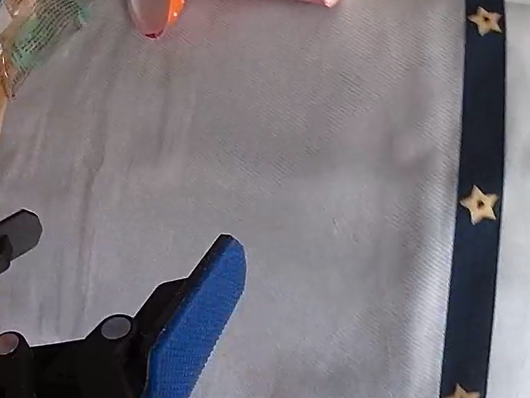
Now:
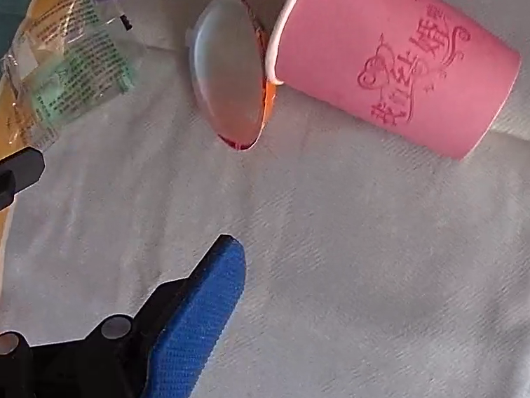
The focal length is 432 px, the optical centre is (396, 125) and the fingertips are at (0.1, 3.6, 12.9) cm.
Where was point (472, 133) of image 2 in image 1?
out of view
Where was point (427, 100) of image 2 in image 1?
out of view
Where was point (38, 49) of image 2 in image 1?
[12, 7]
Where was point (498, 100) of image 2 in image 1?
out of view
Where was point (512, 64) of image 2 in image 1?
out of view
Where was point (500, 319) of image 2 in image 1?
[397, 151]
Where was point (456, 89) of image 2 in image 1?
out of view
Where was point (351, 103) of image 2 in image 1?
out of view
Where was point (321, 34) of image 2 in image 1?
out of view
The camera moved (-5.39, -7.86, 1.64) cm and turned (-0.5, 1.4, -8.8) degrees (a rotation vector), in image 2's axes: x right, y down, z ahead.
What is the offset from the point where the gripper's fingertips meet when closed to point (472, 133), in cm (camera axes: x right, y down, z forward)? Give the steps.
In image 1: out of view, so can't triangulate
Estimated depth ≈ 15.7 cm
Right of the camera = (x − centre x) × depth ÷ focal length = (472 − 396) × 15.7 ÷ 432 = 2.8 cm
Down from the camera = (y − centre y) × depth ÷ focal length = (133 − 125) × 15.7 ÷ 432 = 0.3 cm
Offset = (right, down, depth) − fingertips = (2.8, 0.3, 15.7) − (0.1, 3.6, 12.9) = (2.7, -3.3, 2.8) cm
Is that point where the fingertips would close? no
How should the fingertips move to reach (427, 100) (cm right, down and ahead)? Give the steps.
In image 1: out of view, so can't triangulate
Estimated depth ≈ 15.3 cm
Right of the camera = (x − centre x) × depth ÷ focal length = (427 − 396) × 15.3 ÷ 432 = 1.1 cm
Down from the camera = (y − centre y) × depth ÷ focal length = (100 − 125) × 15.3 ÷ 432 = -0.9 cm
Offset = (right, down, depth) − fingertips = (1.1, -0.9, 15.3) − (0.1, 3.6, 12.9) = (1.0, -4.5, 2.4) cm
Is that point where the fingertips would close? no
